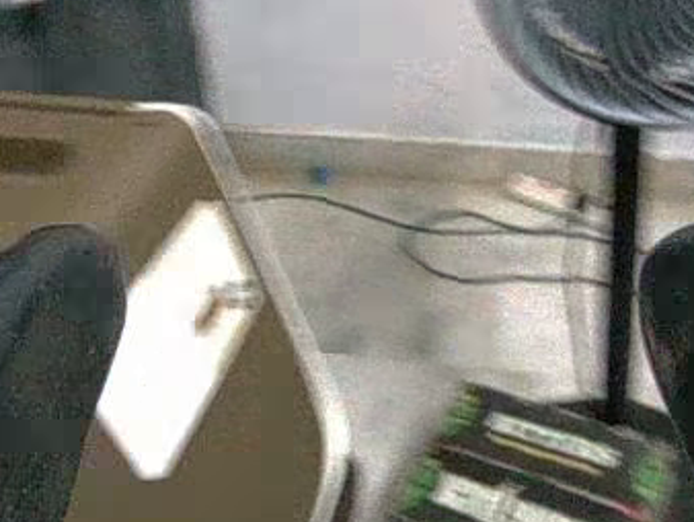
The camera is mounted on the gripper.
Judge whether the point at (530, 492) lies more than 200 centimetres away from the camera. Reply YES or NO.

NO

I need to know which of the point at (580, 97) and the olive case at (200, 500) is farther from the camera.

the point at (580, 97)

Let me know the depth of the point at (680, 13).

56.0 centimetres

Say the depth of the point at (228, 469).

32.1 centimetres

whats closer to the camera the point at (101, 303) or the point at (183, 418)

the point at (101, 303)

